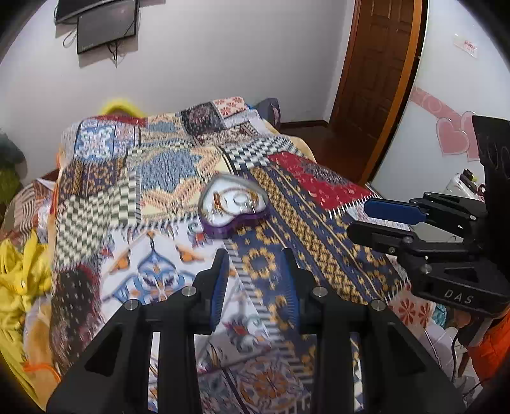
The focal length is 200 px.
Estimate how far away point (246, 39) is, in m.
1.06
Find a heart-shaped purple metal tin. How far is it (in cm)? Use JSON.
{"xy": [243, 219], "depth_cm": 26.1}
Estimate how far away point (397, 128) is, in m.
0.88
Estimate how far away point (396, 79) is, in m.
1.08
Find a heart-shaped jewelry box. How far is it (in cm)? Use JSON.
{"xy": [231, 203], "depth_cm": 27.9}
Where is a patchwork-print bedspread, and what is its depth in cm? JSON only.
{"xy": [131, 238], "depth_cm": 22.6}
